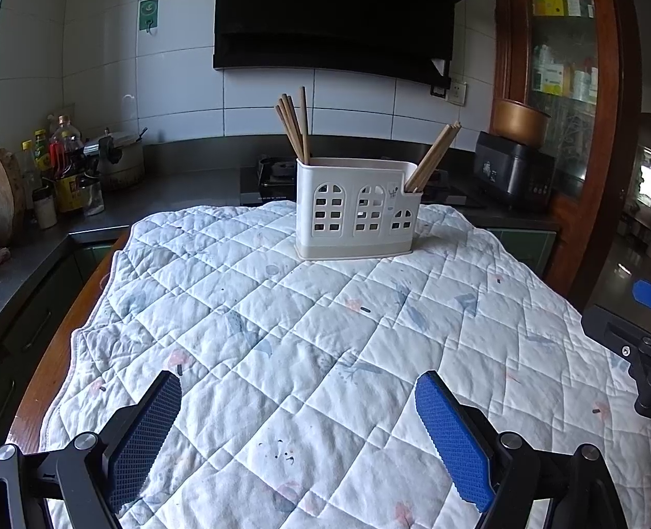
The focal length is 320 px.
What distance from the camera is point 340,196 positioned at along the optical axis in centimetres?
43.9

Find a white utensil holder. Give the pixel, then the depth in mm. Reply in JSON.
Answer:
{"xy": [356, 206], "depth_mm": 452}

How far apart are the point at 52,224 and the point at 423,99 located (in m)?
1.39

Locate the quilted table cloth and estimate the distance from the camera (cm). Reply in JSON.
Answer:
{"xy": [295, 366], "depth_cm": 29.1}

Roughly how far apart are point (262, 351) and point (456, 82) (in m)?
1.38

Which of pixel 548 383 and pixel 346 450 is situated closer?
pixel 346 450

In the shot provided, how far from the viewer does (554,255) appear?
101.7 cm

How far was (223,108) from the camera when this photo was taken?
1.02 m

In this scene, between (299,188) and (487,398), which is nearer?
(487,398)

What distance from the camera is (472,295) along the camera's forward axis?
1.403ft

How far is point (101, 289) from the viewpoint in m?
0.38

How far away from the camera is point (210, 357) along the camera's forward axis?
0.954ft

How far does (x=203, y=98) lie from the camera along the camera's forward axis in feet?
3.22

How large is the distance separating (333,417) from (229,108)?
3.628 ft

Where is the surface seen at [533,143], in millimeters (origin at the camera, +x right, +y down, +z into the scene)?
(751, -444, 904)

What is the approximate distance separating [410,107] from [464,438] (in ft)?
4.41

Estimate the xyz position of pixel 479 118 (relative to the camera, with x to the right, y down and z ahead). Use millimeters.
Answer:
(731, -687, 1256)

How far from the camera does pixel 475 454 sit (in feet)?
0.21
